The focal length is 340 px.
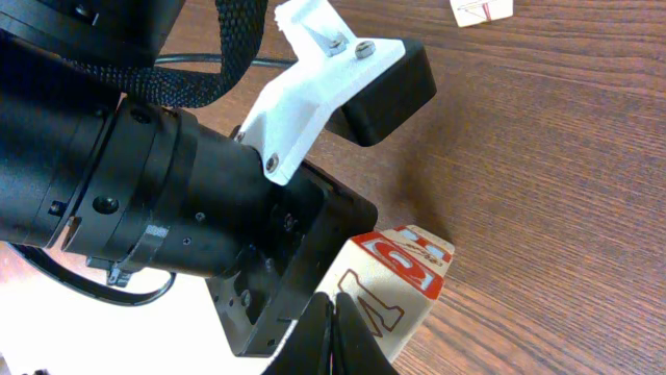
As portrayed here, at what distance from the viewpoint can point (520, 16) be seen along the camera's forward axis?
0.20m

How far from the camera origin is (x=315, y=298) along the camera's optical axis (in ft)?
0.29

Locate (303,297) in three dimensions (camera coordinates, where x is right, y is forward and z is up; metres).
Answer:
(-0.009, 0.119, -0.039)

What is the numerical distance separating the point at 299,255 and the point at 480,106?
0.15 metres

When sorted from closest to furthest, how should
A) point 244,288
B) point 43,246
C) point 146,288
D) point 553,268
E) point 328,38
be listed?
point 43,246 < point 244,288 < point 328,38 < point 553,268 < point 146,288

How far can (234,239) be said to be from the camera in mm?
123

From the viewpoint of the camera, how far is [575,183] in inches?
6.82

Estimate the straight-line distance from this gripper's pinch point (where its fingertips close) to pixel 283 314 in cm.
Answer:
2.8

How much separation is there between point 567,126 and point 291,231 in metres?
0.16

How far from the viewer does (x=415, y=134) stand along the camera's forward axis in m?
0.22

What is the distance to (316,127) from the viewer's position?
0.388ft

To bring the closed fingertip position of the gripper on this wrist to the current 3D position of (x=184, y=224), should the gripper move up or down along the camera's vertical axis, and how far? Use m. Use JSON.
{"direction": "up", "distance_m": 0.022}

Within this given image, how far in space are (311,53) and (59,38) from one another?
0.293 feet

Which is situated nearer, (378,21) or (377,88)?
(377,88)

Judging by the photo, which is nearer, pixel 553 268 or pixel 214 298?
pixel 214 298

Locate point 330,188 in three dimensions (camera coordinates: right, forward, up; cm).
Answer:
(0.0, 11.6, -0.1)

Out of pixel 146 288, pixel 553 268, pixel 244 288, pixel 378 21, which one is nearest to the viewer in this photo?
pixel 244 288

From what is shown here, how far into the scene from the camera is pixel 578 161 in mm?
174

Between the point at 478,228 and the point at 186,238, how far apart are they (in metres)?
0.16

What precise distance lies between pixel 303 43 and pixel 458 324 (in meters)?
0.17

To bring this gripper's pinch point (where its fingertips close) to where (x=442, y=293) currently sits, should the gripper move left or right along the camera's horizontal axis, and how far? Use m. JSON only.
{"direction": "right", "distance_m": 0.067}

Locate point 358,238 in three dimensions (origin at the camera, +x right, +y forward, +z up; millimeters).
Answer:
(10, 119, -18)

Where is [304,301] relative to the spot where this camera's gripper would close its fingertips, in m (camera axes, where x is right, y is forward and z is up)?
(-0.009, 0.025, -0.006)

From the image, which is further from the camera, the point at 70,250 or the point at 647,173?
the point at 647,173

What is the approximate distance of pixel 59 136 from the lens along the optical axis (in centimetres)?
9.0

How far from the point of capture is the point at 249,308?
0.12 metres

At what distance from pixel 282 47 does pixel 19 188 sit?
238 millimetres
